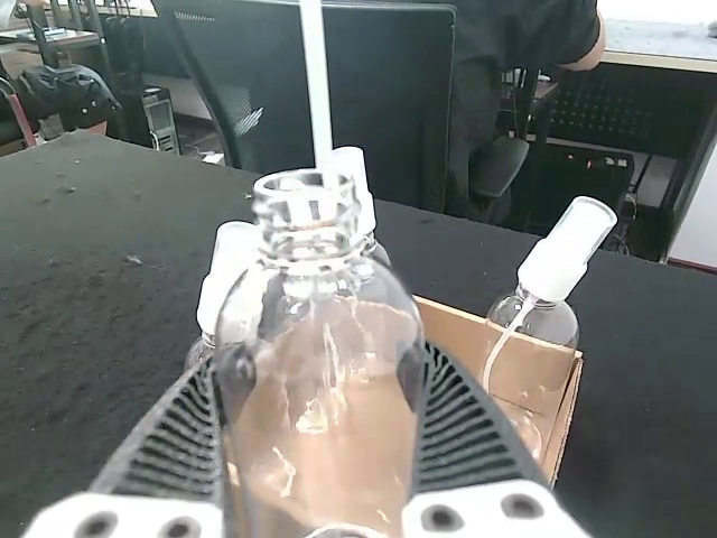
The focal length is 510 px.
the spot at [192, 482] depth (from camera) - 86 mm.
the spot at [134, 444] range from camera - 90 mm.
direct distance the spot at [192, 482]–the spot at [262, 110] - 697 mm.
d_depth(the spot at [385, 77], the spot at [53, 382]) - 305 mm.
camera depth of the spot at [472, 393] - 102 mm.
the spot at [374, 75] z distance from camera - 617 mm.
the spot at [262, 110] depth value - 727 mm.
